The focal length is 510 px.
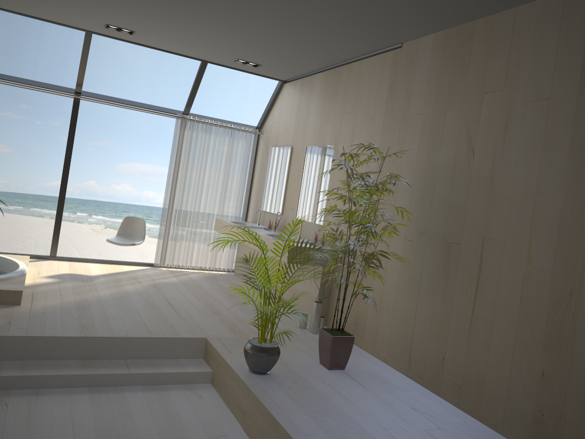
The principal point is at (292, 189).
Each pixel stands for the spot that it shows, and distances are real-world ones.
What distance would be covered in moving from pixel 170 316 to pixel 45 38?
1360 centimetres

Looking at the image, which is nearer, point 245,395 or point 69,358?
point 245,395

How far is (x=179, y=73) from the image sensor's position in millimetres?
16770

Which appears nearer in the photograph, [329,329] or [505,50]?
[505,50]

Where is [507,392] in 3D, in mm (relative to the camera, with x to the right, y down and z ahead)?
(1318, 1245, 3099)

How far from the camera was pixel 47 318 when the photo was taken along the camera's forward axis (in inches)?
158

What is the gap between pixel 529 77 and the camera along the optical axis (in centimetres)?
327

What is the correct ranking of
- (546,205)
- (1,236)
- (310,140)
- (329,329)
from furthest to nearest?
1. (1,236)
2. (310,140)
3. (329,329)
4. (546,205)

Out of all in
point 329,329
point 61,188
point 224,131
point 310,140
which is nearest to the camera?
point 329,329

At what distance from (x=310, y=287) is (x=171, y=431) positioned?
92.7 inches

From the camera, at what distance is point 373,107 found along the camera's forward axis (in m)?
4.84

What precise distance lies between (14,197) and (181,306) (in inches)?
488

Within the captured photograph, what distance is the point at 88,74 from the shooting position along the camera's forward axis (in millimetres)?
15844

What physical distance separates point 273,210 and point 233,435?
11.9ft

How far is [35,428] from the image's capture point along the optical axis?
2873 mm

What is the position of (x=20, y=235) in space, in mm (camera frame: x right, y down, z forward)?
(-8188, 1388, 15243)

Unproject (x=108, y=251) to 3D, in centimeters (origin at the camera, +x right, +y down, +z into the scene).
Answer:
(-593, 202, 1634)

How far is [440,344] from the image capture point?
3645mm

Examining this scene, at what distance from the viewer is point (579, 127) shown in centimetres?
292

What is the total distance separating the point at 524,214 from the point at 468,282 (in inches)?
24.8

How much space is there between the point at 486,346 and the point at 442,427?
1.93ft

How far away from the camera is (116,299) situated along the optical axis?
490 centimetres

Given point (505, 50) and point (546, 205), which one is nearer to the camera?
point (546, 205)
